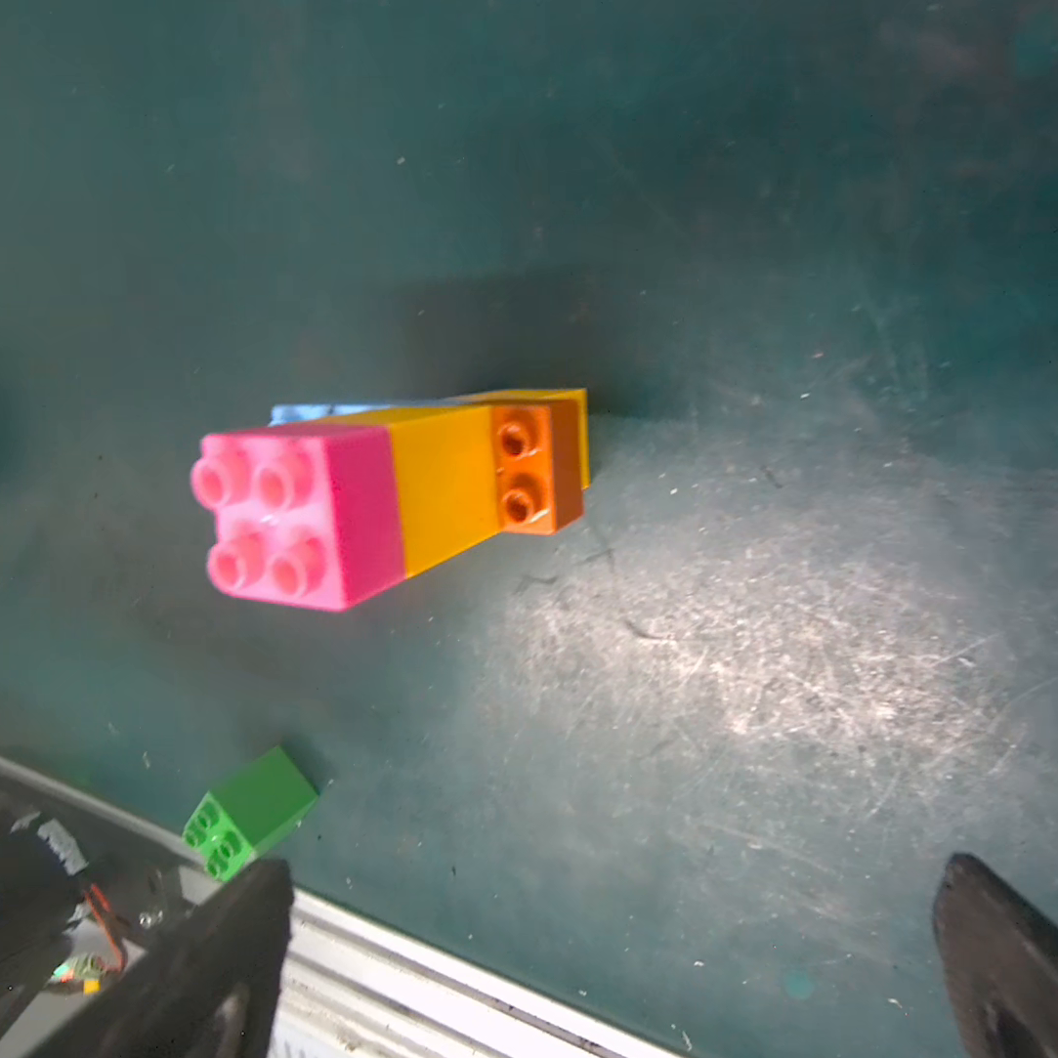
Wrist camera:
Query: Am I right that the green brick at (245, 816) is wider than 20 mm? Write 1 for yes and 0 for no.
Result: 1
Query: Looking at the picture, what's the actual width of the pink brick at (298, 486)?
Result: 37 mm
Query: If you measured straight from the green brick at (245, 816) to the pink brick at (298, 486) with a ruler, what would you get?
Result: 242 mm
